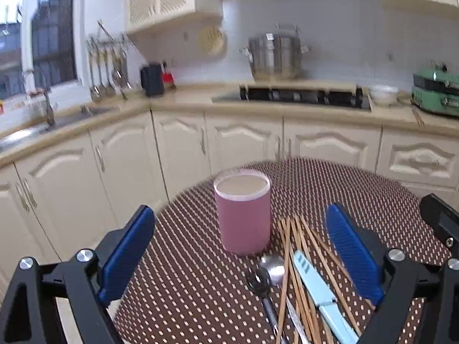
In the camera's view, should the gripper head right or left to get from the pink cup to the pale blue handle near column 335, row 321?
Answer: right
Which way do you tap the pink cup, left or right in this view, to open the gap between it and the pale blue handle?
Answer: left
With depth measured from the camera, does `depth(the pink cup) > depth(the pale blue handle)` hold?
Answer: yes
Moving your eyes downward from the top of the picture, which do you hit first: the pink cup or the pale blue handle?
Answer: the pink cup
